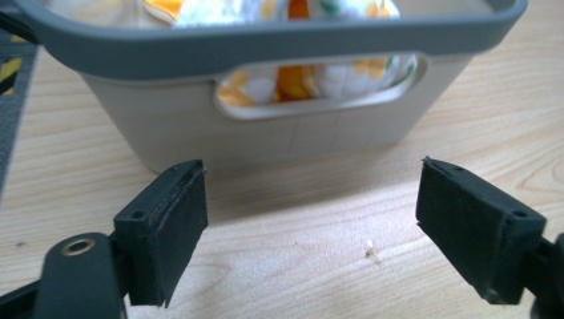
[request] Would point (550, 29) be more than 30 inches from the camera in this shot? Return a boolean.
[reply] false
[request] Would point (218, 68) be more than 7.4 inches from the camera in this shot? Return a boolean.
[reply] false
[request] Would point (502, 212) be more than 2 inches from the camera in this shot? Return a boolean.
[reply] true
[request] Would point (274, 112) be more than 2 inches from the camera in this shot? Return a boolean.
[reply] true
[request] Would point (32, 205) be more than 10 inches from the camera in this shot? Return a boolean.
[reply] false
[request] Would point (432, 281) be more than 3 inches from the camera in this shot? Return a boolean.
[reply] true
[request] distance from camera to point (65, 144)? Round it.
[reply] Its depth is about 6 inches.
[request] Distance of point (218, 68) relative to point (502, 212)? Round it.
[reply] I'd say 3 inches.
